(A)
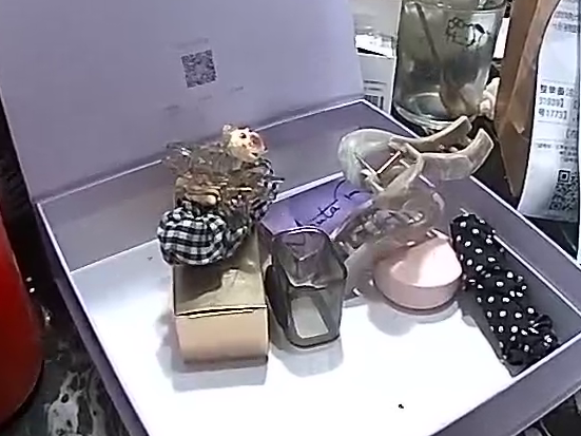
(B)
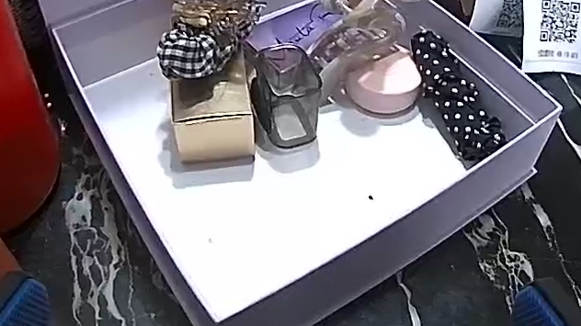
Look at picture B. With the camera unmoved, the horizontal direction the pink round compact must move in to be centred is left.
